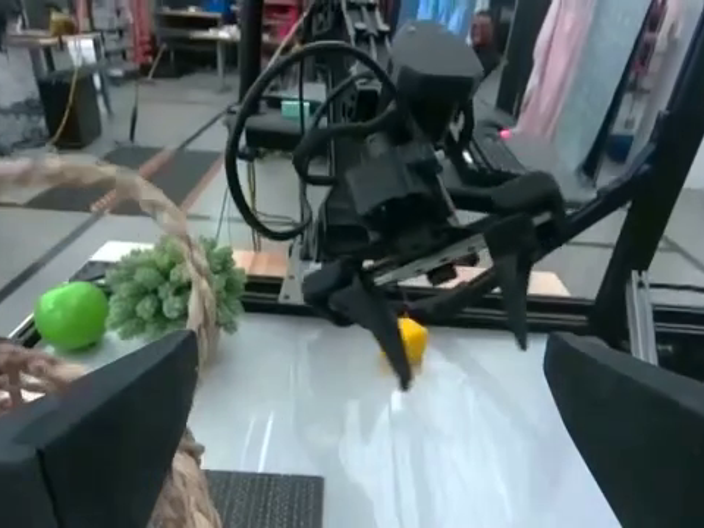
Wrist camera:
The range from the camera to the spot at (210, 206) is 285.9cm.
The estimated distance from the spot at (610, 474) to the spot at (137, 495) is 8.4cm.
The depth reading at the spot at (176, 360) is 9.2cm.
